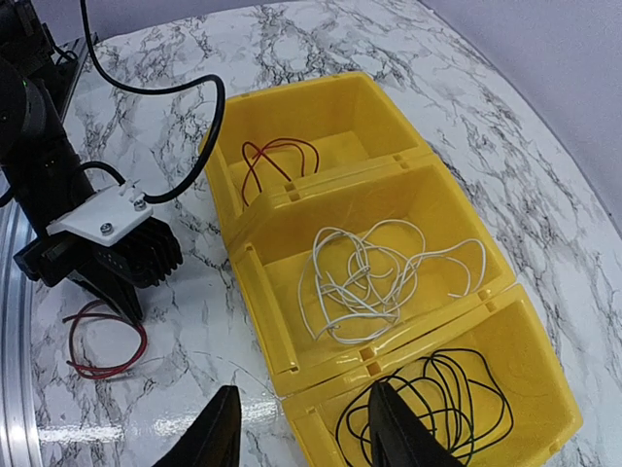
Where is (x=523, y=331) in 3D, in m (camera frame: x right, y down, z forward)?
(0.150, 0.068, 0.188)

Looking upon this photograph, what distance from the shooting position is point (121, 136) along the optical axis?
365 mm

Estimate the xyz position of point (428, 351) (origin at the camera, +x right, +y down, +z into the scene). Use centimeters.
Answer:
(7.3, 7.0, 17.7)

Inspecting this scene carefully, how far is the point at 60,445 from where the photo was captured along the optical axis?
19.4cm

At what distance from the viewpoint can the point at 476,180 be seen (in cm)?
34.3

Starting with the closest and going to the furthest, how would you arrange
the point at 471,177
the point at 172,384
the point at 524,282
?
the point at 172,384
the point at 524,282
the point at 471,177

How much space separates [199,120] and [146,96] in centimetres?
10.9

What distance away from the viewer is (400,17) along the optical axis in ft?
1.79

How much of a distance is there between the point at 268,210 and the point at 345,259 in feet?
0.31

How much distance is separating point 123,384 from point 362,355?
0.20m

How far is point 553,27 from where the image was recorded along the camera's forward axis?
1.142 feet

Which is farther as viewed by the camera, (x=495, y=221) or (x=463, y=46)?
(x=463, y=46)

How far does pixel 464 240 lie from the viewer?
230 mm

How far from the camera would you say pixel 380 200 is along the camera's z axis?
0.26m

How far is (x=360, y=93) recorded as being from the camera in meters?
0.31

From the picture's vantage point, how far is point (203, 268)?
284 mm

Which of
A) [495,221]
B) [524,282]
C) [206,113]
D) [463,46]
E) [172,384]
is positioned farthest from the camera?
[463,46]

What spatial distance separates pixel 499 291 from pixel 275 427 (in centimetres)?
18.7

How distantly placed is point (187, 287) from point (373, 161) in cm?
18.5

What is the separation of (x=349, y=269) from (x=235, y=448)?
205 millimetres

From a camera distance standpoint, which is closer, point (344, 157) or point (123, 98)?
point (344, 157)

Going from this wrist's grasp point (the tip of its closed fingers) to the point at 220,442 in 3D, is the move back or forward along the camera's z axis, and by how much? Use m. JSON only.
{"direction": "back", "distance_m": 0.020}

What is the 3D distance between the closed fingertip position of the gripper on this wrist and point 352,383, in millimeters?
85

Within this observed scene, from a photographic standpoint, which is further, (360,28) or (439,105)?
(360,28)

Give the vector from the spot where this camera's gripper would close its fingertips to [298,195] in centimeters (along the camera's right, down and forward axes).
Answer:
(-0.4, -7.6, 13.4)

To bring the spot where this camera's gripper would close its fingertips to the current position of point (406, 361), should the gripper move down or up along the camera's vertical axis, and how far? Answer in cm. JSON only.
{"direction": "down", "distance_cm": 2.2}

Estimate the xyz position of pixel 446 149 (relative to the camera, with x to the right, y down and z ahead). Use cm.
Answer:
(17.0, -9.7, 36.5)
